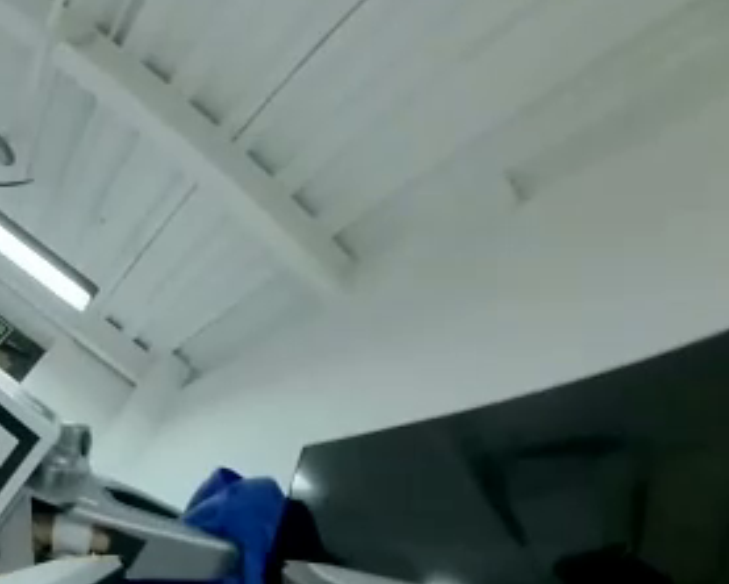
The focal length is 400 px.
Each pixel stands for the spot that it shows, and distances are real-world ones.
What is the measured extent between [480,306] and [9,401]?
1074 mm

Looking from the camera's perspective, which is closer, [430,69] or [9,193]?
[430,69]

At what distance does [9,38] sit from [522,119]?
1887 millimetres

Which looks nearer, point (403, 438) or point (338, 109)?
point (403, 438)

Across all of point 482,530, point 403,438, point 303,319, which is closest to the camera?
point 482,530

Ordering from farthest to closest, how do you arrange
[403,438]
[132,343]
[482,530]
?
[132,343] → [403,438] → [482,530]

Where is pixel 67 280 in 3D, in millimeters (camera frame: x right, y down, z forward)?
(-1196, -98, 1346)

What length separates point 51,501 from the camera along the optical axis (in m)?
0.13

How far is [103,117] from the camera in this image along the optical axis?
4.400 ft

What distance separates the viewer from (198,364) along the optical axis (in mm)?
2262

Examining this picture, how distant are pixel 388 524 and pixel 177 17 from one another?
1.51 m

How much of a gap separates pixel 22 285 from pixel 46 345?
47.4 cm

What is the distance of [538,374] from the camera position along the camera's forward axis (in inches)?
33.77

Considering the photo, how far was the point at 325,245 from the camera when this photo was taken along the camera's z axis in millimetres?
1558

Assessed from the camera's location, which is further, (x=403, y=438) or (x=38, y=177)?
(x=38, y=177)

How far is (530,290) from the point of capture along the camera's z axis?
1.03 meters

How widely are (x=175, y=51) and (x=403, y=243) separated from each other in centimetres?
105.3

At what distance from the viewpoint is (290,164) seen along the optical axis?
1446mm

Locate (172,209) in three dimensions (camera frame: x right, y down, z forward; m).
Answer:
(-0.797, -0.388, 1.597)

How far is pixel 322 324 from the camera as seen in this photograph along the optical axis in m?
1.58

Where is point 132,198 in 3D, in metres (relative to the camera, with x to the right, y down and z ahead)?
(-0.986, -0.460, 1.579)

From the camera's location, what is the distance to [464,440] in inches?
8.74

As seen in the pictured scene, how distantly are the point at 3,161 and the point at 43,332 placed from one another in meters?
1.37
